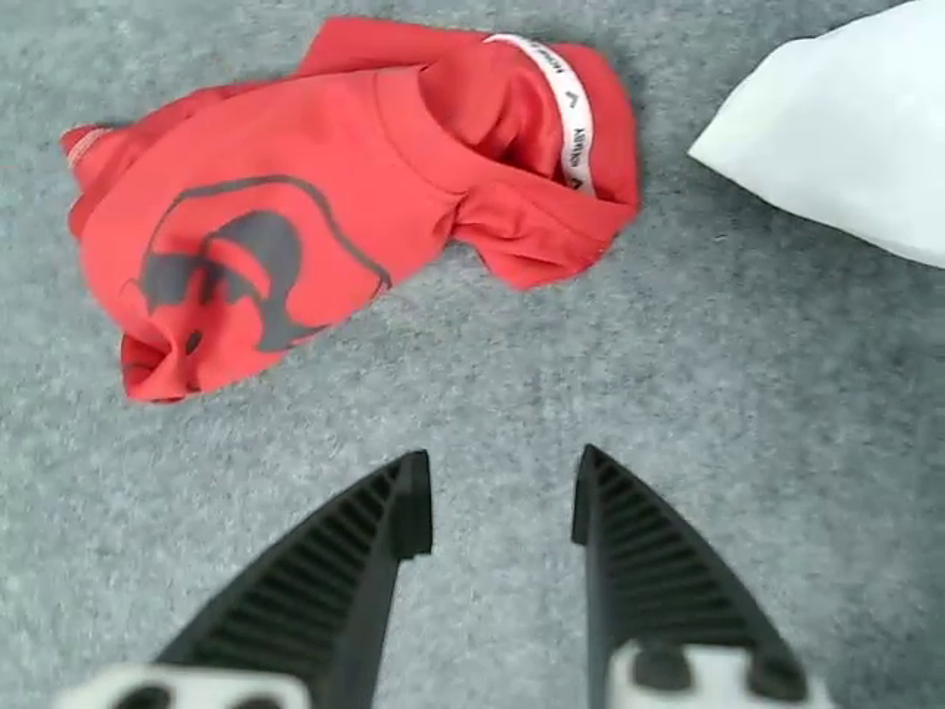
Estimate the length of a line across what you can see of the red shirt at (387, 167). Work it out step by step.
Actual size ≈ 21.7 cm
Edge pixels: (83, 264), (624, 93)
Size in pixels = √((624 - 83)² + (264 - 93)²) = 567 px
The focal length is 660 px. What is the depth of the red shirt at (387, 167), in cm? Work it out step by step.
Distance = focal length × actual size / size in pixels = 660 × 21.7 / 567 = 25.3 cm
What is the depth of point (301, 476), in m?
0.299
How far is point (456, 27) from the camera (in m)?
0.278
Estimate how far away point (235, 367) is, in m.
0.265
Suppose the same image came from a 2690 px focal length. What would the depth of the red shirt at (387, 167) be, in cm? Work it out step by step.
Distance = focal length × actual size / size in pixels = 2690 × 21.7 / 567 = 103.0 cm
